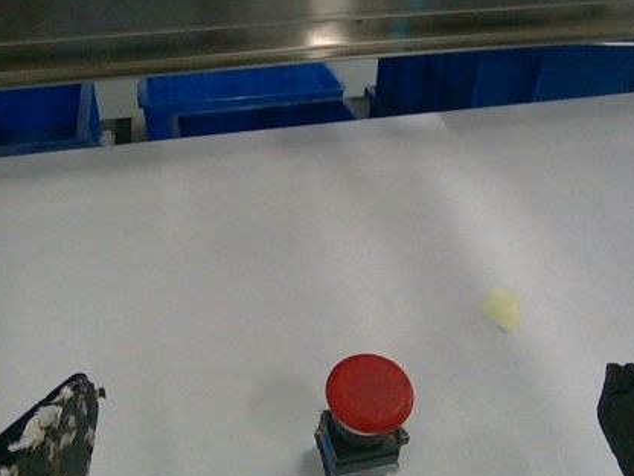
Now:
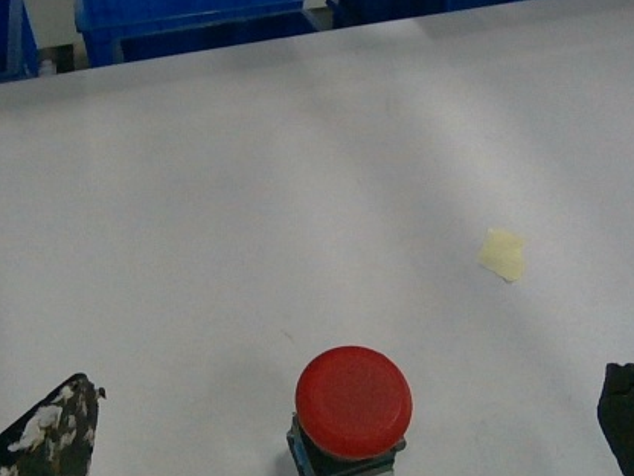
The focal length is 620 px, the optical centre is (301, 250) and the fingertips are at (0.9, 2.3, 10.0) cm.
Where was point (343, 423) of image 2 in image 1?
[360, 404]
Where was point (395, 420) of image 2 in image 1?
[401, 406]
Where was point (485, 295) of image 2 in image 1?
[484, 340]
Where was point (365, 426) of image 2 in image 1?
[376, 408]
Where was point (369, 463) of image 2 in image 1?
[379, 450]
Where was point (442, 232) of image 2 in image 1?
[451, 287]
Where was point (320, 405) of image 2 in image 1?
[344, 392]
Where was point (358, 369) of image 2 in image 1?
[373, 369]
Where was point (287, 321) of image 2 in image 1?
[317, 348]
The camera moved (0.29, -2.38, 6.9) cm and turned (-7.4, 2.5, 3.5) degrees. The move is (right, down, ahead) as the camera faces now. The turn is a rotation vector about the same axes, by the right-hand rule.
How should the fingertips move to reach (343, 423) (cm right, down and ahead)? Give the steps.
Same point in image 1: (360, 404)
Lens distortion: small
With the camera's turn undone = (360, 404) rotated by (7.4, -2.5, -3.5) degrees = (338, 318)
Parallax in y = 318 - 423 = -105 px
Pixels from centre = 318 - 250 = 68 px
Depth = (focal length × move down - pixels from centre × move ahead) / parallax = (620 × (-2.38) - 68 × 6.9) / (-105) = (-1475.6 - 469.2) / (-105) = -1944.8 / (-105) = 18.5 cm
Right of the camera = (x - centre x) × depth / focal length = (343 - 301) × 18.5 / 620 = 1.3 cm
Down from the camera = (y - centre y) × depth / focal length = (423 - 250) × 18.5 / 620 = 5.2 cm
From the fingertips = (right, down, depth) - fingertips = (1.3, 5.2, 18.5) - (0.9, 2.3, 10.0) = (0.4, 2.9, 8.5) cm
Would closing now pinch that exact spot? no
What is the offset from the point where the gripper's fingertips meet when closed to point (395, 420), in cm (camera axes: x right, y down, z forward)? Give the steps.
Same point in image 1: (401, 406)
Lens distortion: small
With the camera's turn undone = (401, 406) rotated by (7.4, -2.5, -3.5) degrees = (378, 317)
Parallax in y = 317 - 420 = -103 px
Pixels from centre = 317 - 250 = 67 px
Depth = (focal length × move down - pixels from centre × move ahead) / parallax = (620 × (-2.38) - 67 × 6.9) / (-103) = (-1475.6 - 462.3) / (-103) = -1937.9 / (-103) = 18.8 cm
Right of the camera = (x - centre x) × depth / focal length = (395 - 301) × 18.8 / 620 = 2.9 cm
Down from the camera = (y - centre y) × depth / focal length = (420 - 250) × 18.8 / 620 = 5.2 cm
From the fingertips = (right, down, depth) - fingertips = (2.9, 5.2, 18.8) - (0.9, 2.3, 10.0) = (2.0, 2.9, 8.8) cm
Would closing now pinch that exact spot? no
